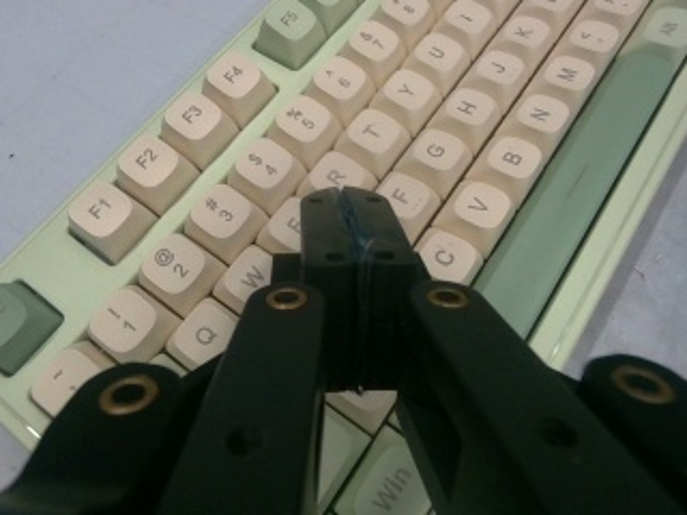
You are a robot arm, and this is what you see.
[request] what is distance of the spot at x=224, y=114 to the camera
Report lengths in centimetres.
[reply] approximately 13.7 cm
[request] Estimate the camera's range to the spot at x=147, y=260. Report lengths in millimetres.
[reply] approximately 118 mm
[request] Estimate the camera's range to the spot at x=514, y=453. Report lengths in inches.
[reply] approximately 2.0 in
